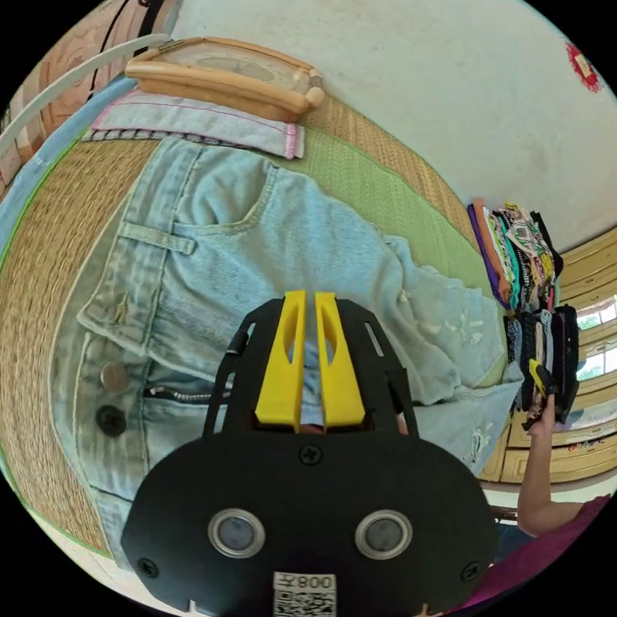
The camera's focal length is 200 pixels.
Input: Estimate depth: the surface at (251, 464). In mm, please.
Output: Looks like 46 mm.
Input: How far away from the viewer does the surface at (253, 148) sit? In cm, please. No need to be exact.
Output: It's about 30 cm away.
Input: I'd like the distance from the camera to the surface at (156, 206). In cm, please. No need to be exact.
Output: The surface at (156, 206) sits about 20 cm away.
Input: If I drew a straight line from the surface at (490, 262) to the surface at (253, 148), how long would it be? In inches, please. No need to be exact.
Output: Best guess: 47 in.
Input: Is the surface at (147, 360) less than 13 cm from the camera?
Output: Nope
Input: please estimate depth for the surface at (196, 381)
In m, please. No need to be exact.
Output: It's 0.19 m away.
